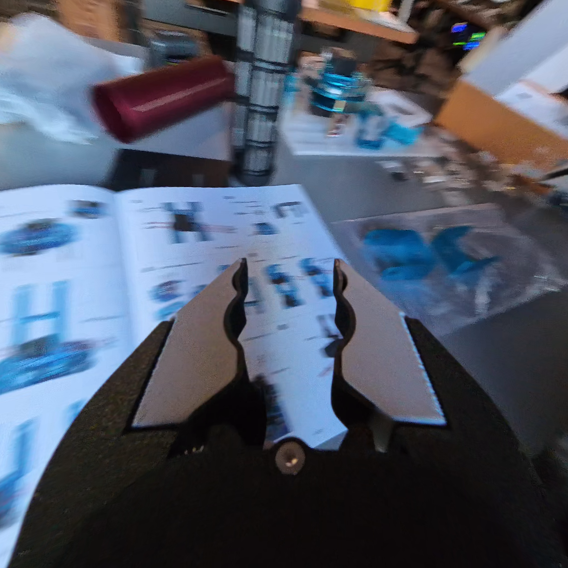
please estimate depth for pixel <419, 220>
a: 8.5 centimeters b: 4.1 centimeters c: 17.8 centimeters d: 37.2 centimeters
d: 37.2 centimeters

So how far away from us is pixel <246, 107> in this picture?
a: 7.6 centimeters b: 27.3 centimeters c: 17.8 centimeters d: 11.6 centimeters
b: 27.3 centimeters

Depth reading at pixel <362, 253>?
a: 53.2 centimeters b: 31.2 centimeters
b: 31.2 centimeters

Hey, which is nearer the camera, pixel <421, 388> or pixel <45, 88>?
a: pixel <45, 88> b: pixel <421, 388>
b: pixel <421, 388>

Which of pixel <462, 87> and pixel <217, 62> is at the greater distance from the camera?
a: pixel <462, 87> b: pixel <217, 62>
a: pixel <462, 87>

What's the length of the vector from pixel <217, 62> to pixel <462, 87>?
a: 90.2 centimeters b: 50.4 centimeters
b: 50.4 centimeters

